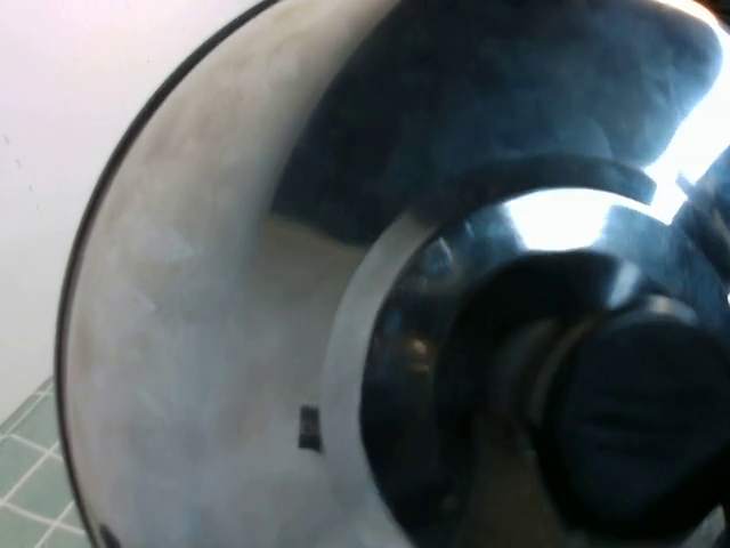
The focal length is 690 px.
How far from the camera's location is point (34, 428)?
1.794 ft

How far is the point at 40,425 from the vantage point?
1.808 feet

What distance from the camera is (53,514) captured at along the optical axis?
1.584 feet
